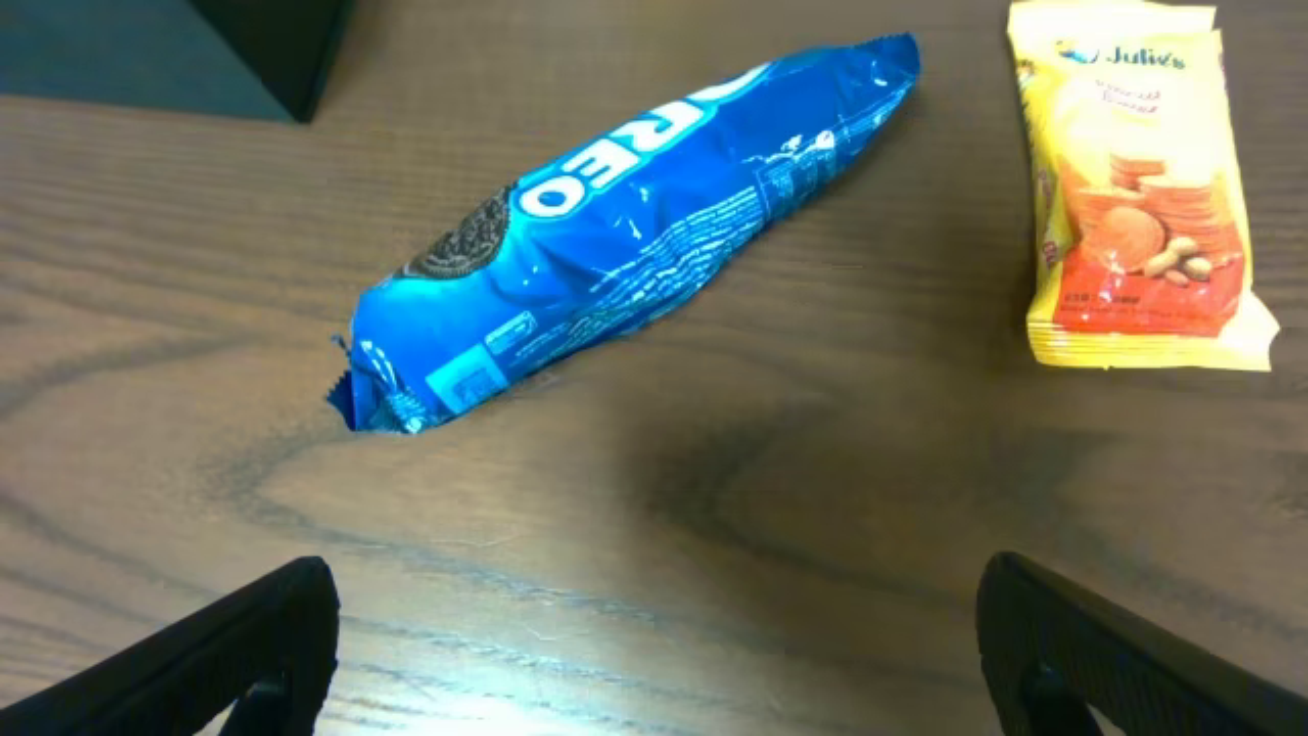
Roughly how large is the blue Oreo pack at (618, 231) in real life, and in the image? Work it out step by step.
Physical size ≈ 16.7 cm
Endpoints: (352, 370), (914, 79)
Size in pixels = √((914 − 352)² + (370 − 79)²) = 633 px
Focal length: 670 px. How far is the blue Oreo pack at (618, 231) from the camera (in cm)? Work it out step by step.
Depth = focal length × physical size ÷ size in pixels = 670 × 16.7 ÷ 633 = 17.7 cm
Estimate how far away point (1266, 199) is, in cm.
20.6
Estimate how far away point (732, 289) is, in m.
0.209
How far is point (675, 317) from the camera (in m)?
0.207
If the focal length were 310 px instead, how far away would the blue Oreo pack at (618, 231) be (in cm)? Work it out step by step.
Depth = focal length × physical size ÷ size in pixels = 310 × 16.7 ÷ 633 = 8.2 cm
